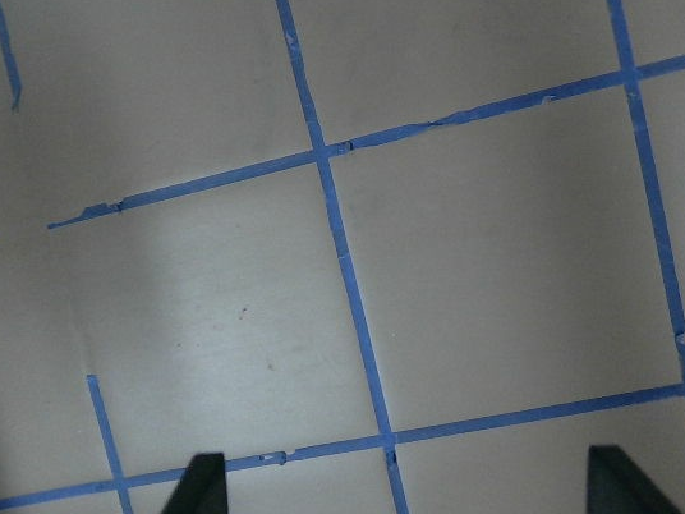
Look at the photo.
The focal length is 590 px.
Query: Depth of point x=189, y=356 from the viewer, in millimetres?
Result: 516
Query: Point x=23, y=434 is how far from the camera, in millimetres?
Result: 555
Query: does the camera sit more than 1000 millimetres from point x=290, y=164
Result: No
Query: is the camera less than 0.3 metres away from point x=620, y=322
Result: No
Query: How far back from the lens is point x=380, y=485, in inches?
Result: 19.7
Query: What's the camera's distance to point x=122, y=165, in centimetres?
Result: 50.6
